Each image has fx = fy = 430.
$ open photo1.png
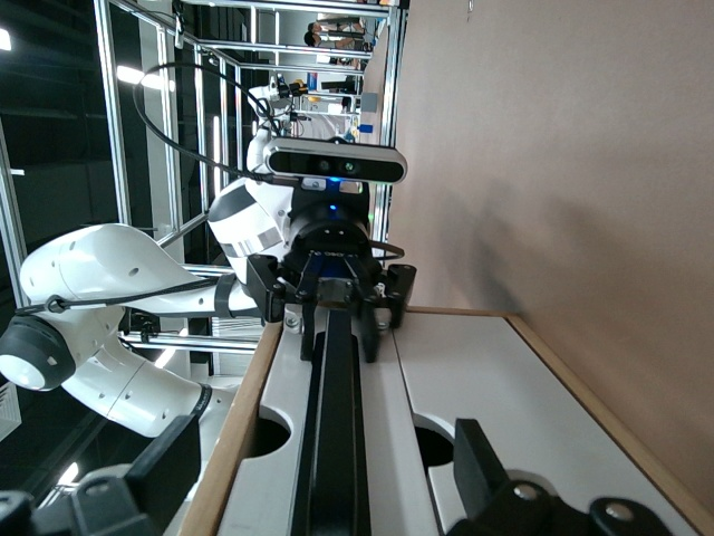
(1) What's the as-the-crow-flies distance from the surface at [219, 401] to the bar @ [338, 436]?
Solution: 63.7 centimeters
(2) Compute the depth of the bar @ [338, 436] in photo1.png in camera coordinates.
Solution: 16.4 centimeters
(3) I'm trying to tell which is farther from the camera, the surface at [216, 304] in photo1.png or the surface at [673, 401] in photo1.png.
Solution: the surface at [216, 304] in photo1.png
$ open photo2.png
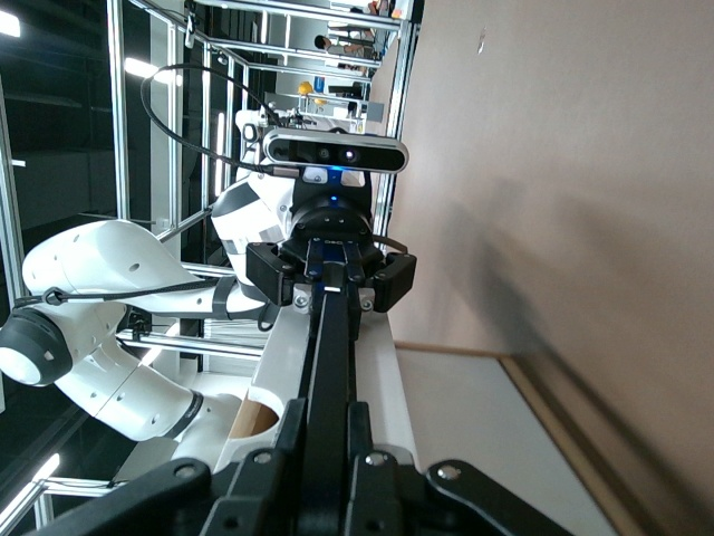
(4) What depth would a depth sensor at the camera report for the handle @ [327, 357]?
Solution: 18.5 centimeters
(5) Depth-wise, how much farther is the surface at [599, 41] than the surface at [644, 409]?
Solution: 7.7 centimeters
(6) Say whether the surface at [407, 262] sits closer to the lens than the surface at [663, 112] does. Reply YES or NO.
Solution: NO
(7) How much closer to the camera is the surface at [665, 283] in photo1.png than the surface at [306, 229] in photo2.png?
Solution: 11.7 centimeters
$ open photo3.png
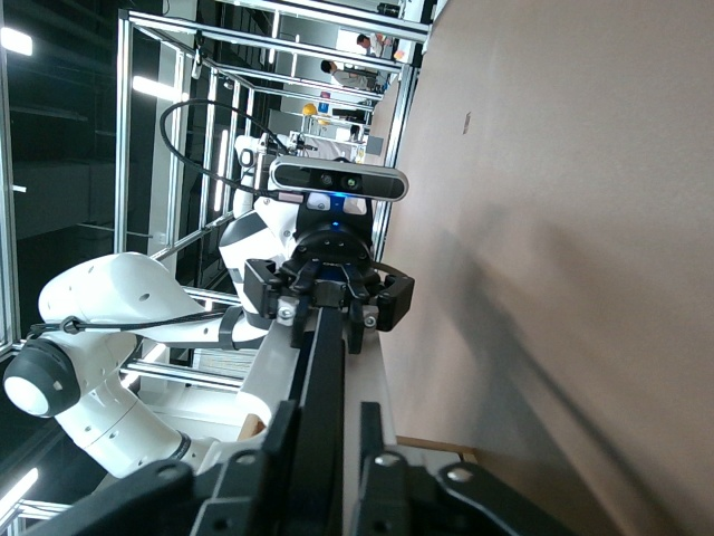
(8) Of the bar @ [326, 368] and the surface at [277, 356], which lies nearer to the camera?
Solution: the bar @ [326, 368]
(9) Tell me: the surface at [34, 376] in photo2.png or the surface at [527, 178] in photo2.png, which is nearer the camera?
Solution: the surface at [527, 178] in photo2.png
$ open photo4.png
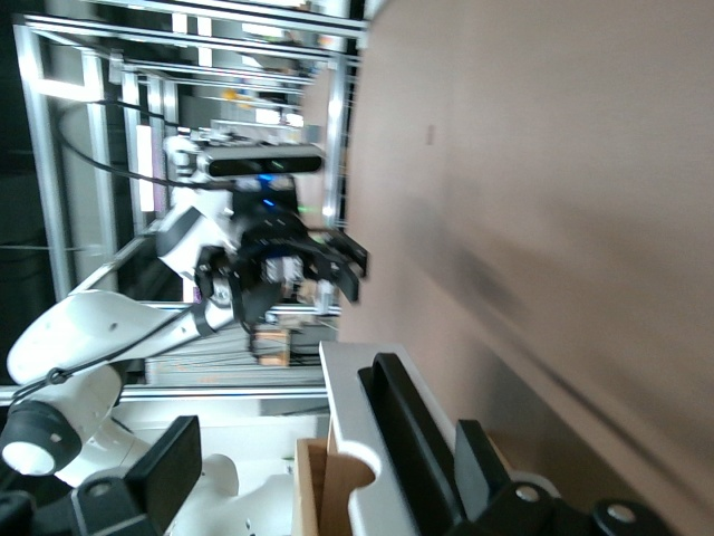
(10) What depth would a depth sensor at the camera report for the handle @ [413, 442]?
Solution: 23.3 centimeters
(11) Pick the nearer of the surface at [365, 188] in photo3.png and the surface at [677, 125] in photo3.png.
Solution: the surface at [677, 125] in photo3.png
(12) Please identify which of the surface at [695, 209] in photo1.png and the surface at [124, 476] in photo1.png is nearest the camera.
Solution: the surface at [124, 476] in photo1.png
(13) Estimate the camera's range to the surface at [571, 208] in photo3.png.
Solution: 29.8 centimeters
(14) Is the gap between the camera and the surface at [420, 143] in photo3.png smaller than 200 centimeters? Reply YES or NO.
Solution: YES
